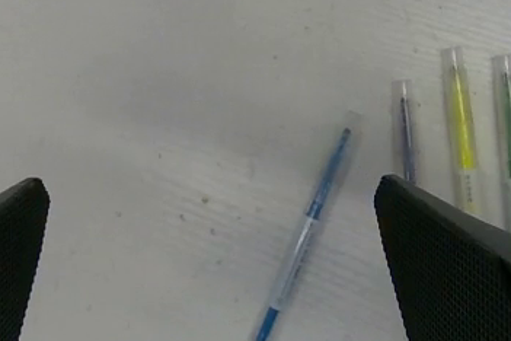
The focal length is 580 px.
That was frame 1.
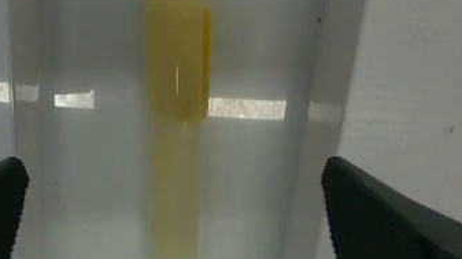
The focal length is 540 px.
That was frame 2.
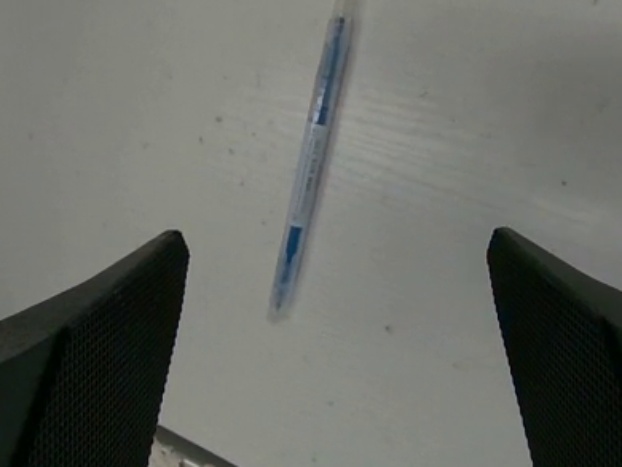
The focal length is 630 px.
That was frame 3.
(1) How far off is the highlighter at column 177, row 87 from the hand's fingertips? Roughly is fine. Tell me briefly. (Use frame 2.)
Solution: That's about 0.04 m.
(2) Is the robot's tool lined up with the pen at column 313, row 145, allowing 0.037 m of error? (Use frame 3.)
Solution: No
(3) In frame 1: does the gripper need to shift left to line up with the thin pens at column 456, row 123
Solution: No
